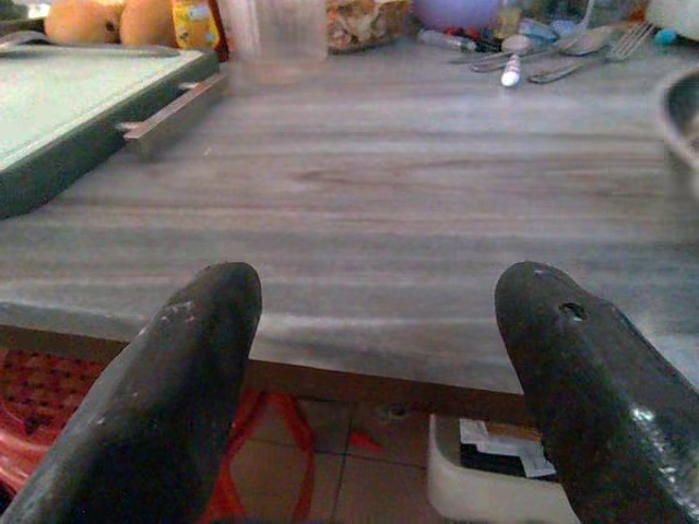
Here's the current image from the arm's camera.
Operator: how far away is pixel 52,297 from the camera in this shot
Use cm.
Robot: 16.2
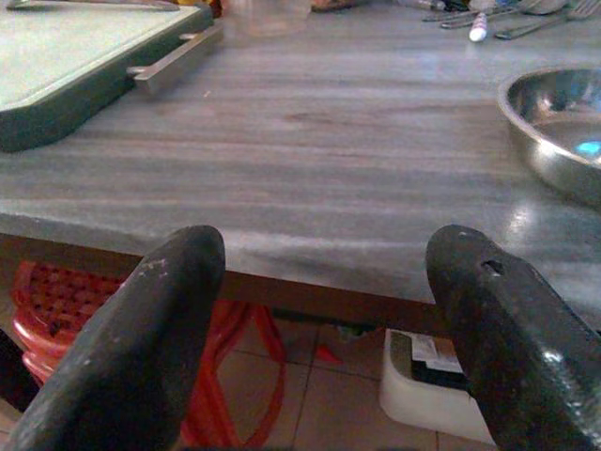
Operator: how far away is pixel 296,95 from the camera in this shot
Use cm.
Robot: 25.1
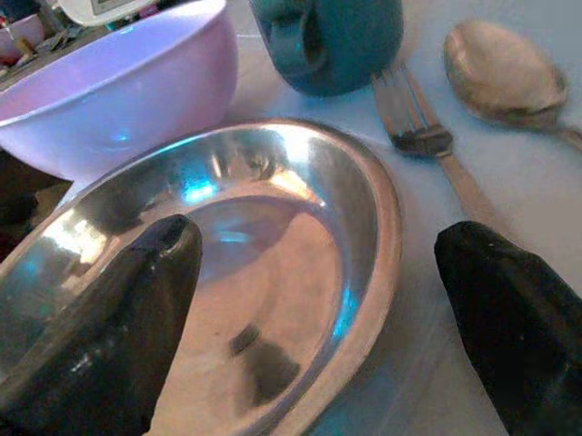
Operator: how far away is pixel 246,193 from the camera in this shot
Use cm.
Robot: 16.6
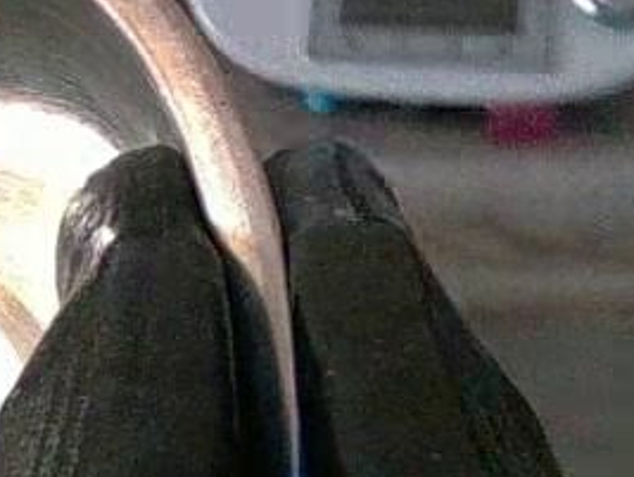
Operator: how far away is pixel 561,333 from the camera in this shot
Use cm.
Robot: 31.4
